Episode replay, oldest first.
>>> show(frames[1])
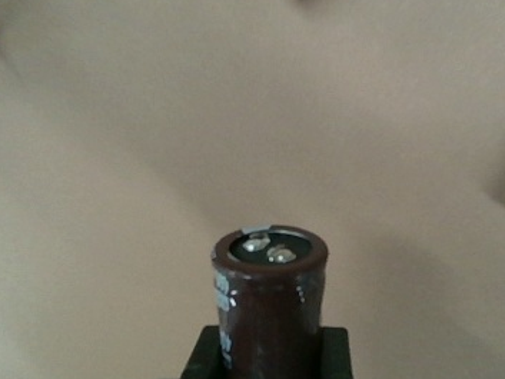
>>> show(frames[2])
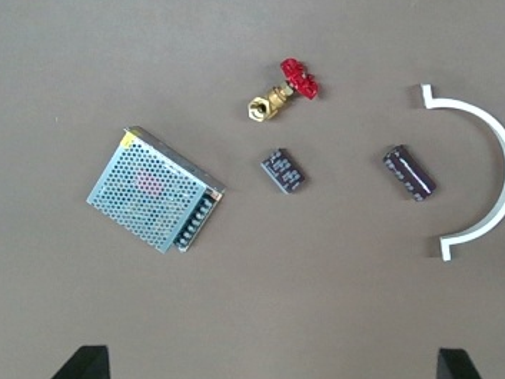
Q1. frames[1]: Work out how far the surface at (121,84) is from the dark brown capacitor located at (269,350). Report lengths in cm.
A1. approx 15.4 cm

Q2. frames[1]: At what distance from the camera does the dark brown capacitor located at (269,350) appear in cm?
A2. Somewhere near 13.6 cm.

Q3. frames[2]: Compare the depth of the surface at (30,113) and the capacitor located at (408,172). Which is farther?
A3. The surface at (30,113) is more distant.

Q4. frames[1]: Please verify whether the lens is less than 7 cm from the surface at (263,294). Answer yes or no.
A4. no

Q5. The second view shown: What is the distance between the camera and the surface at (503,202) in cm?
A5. The camera is 58.4 cm from the surface at (503,202).

